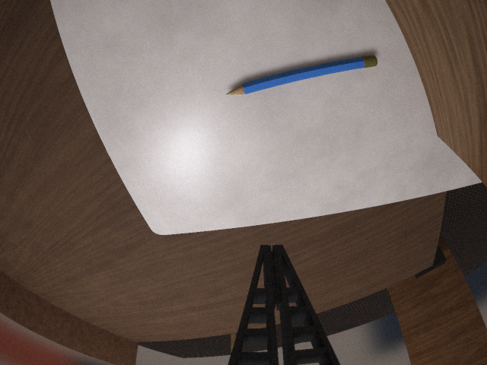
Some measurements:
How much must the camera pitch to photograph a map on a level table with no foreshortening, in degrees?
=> 40°
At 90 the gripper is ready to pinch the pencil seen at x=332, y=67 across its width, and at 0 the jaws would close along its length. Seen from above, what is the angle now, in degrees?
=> 17°
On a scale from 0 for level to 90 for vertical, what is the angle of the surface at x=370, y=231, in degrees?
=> 0°
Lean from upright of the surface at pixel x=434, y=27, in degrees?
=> 0°
